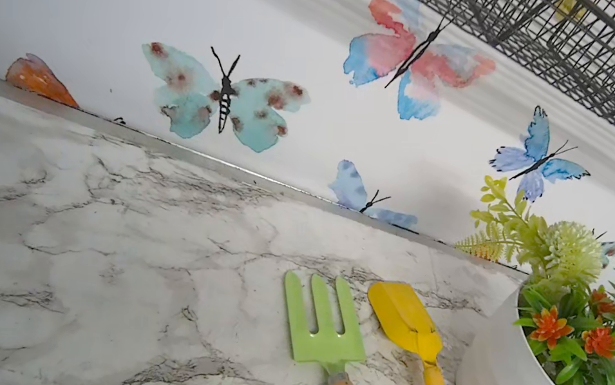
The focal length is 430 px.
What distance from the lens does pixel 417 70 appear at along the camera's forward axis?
1.449 feet

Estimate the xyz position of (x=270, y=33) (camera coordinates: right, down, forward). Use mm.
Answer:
(-30, -140, 430)

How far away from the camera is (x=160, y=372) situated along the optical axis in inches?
13.08

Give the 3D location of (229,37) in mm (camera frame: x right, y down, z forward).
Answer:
(-67, -136, 436)

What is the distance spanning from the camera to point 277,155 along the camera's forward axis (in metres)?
0.519

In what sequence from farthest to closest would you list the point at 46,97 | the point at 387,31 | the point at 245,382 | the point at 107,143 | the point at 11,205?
1. the point at 46,97
2. the point at 107,143
3. the point at 387,31
4. the point at 11,205
5. the point at 245,382

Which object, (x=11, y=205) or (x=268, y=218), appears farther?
(x=268, y=218)

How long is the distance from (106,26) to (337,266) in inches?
11.77

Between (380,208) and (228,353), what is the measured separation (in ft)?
0.907

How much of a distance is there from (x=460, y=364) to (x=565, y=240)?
157 millimetres

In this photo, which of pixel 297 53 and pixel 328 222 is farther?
pixel 328 222

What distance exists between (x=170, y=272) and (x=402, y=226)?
0.314 metres

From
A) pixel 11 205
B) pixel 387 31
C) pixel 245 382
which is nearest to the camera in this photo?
pixel 245 382

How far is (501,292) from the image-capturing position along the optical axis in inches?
21.55

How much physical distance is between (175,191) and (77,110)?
13.0cm

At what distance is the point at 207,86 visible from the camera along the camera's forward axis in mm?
469

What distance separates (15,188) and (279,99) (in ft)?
0.753

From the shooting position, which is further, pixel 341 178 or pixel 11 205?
pixel 341 178

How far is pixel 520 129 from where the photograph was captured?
478 mm

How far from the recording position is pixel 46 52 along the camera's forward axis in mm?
459

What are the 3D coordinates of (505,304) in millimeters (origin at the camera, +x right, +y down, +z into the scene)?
(180, 96, 363)

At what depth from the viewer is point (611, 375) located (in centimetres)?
31.0

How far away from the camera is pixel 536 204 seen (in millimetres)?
550
